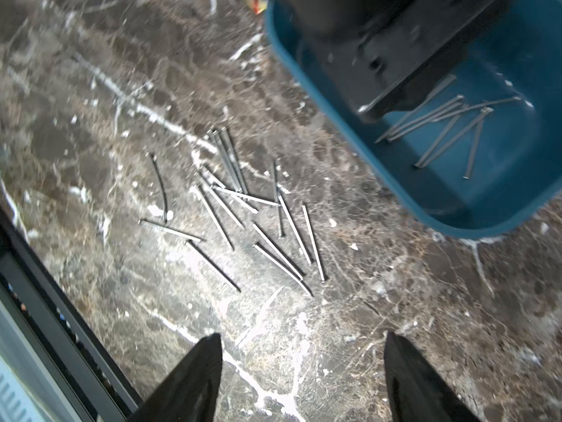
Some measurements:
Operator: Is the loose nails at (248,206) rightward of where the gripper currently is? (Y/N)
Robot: N
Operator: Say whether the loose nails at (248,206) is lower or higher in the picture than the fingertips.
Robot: higher
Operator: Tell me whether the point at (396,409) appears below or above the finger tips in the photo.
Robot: below
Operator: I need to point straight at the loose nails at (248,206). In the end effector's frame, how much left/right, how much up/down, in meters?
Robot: 0.053 m to the left, 0.033 m down
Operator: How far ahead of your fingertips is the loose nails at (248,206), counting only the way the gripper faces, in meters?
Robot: 0.163 m
